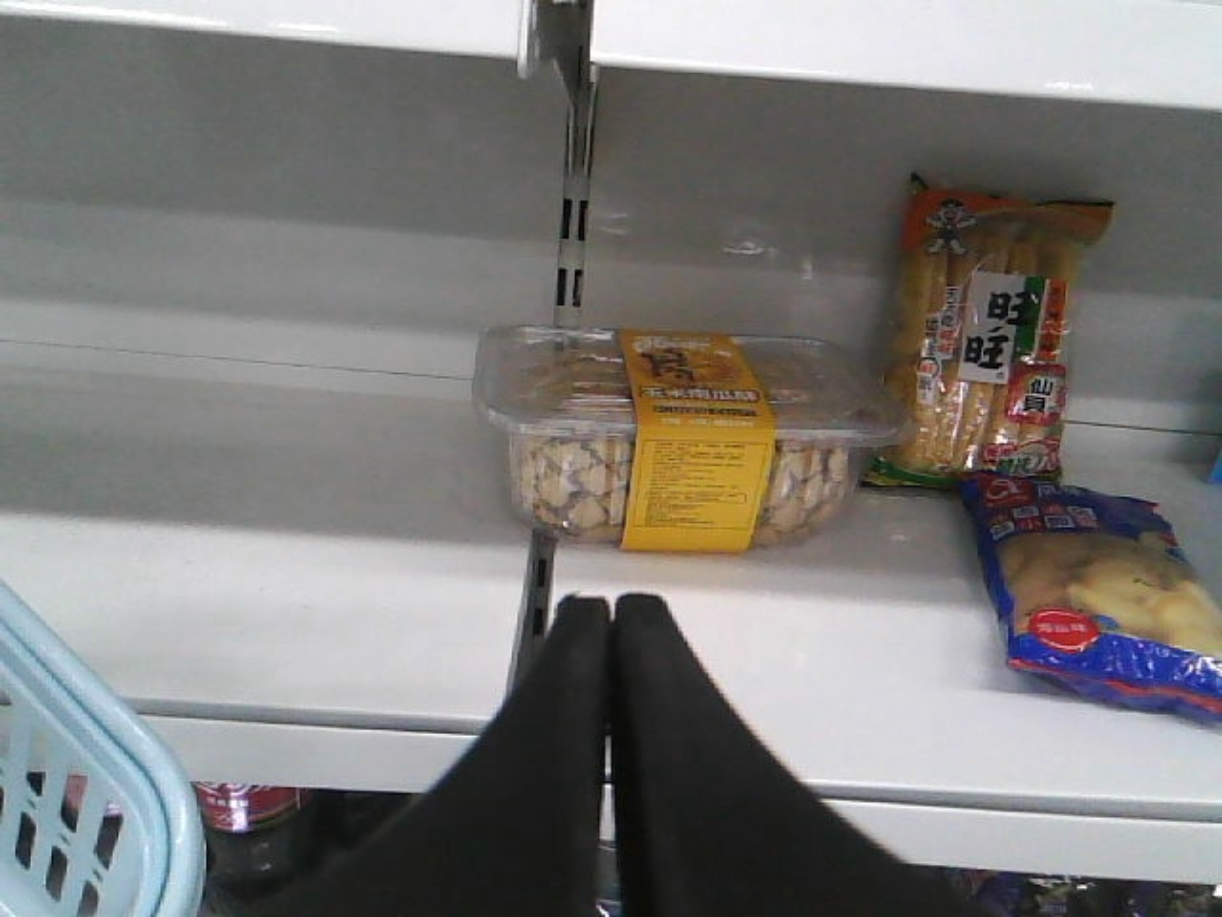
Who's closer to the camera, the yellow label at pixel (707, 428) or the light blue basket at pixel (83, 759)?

light blue basket

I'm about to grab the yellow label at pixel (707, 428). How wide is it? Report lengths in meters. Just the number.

0.073

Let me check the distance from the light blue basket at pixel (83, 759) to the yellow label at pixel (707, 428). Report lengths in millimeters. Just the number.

311

